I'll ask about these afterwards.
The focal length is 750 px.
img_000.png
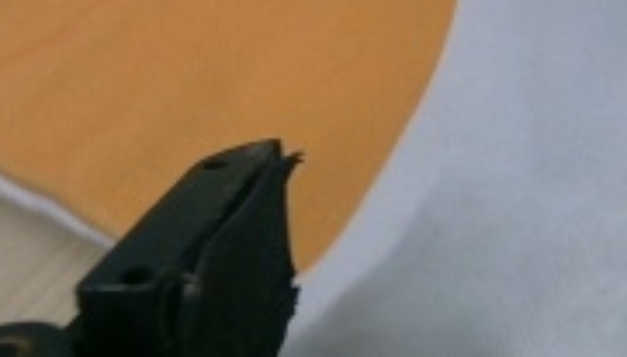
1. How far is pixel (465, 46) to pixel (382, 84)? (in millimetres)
Roughly 18 millimetres
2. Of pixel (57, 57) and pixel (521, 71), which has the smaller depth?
Pixel (521, 71)
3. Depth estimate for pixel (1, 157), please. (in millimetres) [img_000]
Roughly 178 millimetres
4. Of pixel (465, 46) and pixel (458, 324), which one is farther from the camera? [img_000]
Pixel (465, 46)
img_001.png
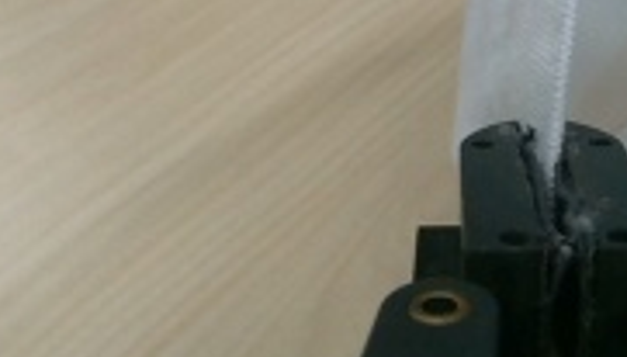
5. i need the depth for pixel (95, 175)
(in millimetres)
Roughly 321 millimetres
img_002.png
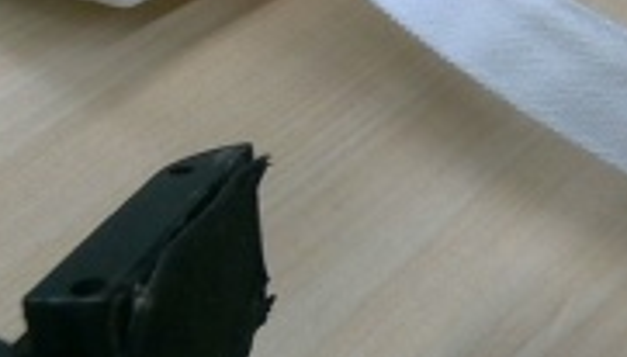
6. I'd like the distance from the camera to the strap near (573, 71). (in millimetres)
Roughly 139 millimetres
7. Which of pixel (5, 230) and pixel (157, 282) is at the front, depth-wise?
Pixel (157, 282)
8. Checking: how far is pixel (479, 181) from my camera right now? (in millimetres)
Roughly 156 millimetres
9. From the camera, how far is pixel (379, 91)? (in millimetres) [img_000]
Roughly 146 millimetres
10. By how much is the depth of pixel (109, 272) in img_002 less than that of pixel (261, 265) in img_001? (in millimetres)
201 millimetres
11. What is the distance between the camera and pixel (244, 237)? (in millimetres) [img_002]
Roughly 96 millimetres
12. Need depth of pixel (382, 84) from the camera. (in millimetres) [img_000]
Roughly 147 millimetres
